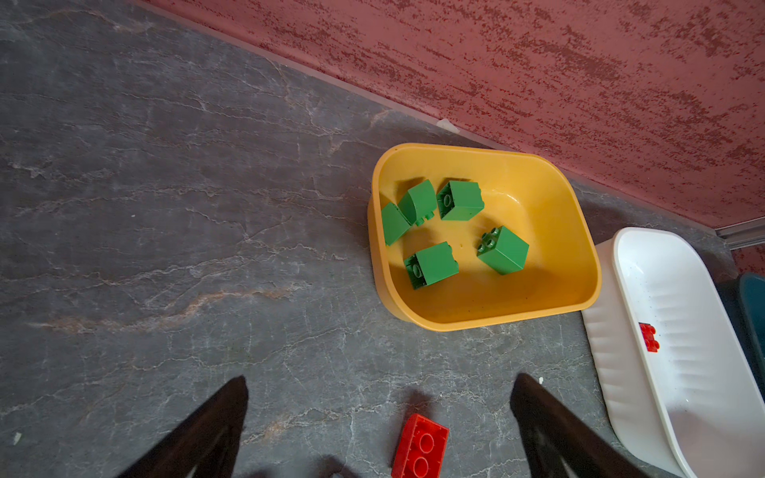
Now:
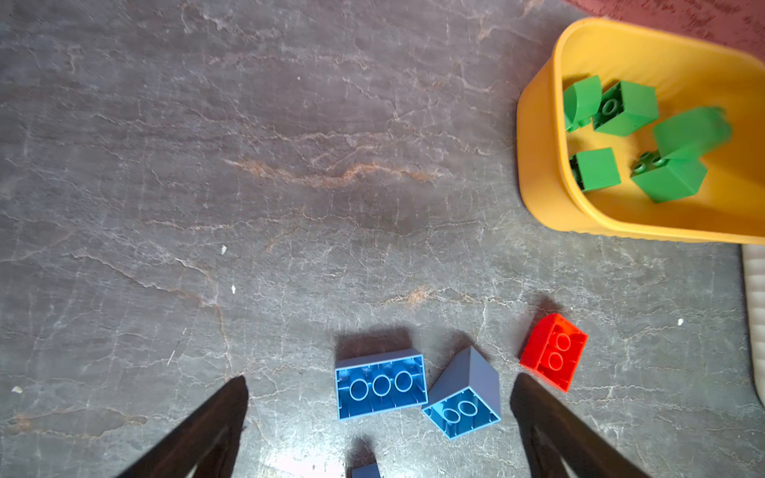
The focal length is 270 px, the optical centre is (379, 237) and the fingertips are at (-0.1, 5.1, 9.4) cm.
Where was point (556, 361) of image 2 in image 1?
[422, 466]
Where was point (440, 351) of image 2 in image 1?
out of view
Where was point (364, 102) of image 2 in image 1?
[210, 229]
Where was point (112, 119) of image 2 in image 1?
out of view
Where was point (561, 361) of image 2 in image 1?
[427, 465]
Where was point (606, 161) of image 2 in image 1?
[443, 255]
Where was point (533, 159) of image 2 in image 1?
[376, 266]
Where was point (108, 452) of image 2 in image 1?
out of view
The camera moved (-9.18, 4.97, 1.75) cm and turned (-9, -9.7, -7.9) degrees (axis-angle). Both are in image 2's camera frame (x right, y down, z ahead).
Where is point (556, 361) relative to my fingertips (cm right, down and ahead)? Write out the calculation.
Match in image 1: (422, 466)
Lens distortion: small
Without the rotation = (422, 466) rotated by (9, 9.7, 7.9) degrees = (436, 413)
Shift in x = 436 - 556 = -120 px
Pixels from centre = 436 - 379 = 57 px
Depth = (focal length * move right - pixels from centre * move ahead) / shift = (270 * (-9.18) - 57 * 1.75) / (-120) = (-2478.6 - 99.75) / (-120) = -2578.35 / (-120) = 21.5 cm
Right of the camera: about 14.2 cm
Down from the camera: about 9.3 cm
From the fingertips = (right, down, depth) - fingertips = (14.2, 9.3, 21.5) - (-0.1, 5.1, 9.4) = (14.3, 4.2, 12.1) cm
If I closed now, would that point be between the fingertips? no
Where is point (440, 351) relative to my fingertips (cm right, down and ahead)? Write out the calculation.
Match in image 1: out of view, so can't triangulate
Estimated depth: about 22.4 cm
Right of the camera: about 5.1 cm
Down from the camera: about 8.9 cm
From the fingertips = (right, down, depth) - fingertips = (5.1, 8.9, 22.4) - (-0.1, 5.1, 9.4) = (5.2, 3.8, 13.0) cm
If I closed now, would that point be between the fingertips? no
